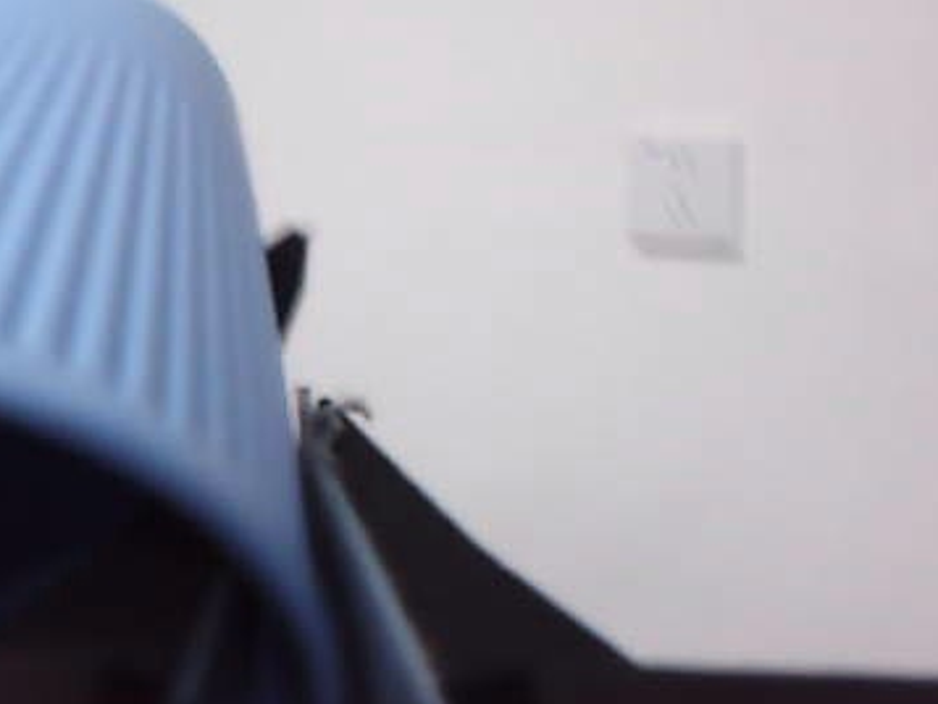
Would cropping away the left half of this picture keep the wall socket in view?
yes
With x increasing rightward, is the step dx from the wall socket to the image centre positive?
no
